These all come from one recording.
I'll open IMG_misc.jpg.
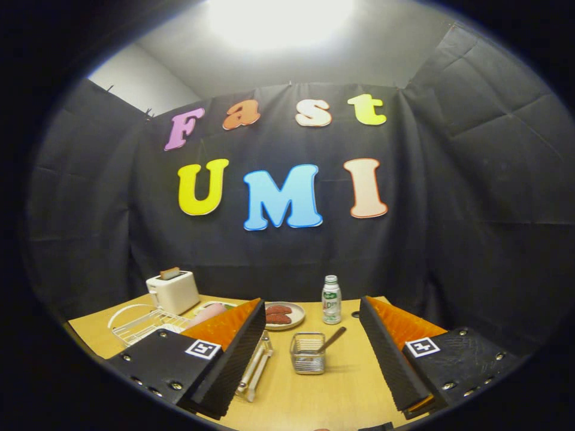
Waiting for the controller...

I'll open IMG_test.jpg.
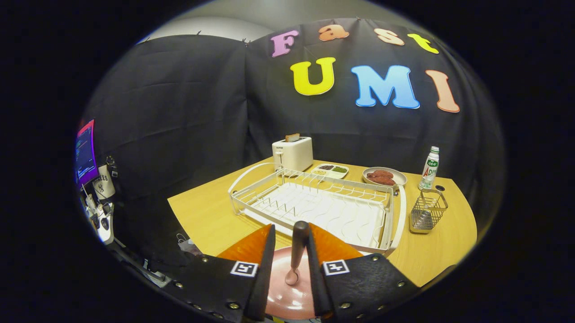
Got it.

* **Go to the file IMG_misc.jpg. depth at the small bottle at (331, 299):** 532 mm
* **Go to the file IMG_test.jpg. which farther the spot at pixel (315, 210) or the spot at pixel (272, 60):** the spot at pixel (272, 60)
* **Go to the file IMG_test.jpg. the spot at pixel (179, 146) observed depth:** 787 mm
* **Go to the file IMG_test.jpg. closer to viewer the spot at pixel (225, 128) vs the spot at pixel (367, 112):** the spot at pixel (367, 112)
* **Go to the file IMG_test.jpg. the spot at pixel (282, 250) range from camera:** 225 mm
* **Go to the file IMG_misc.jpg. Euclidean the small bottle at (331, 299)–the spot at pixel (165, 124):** 1659 mm
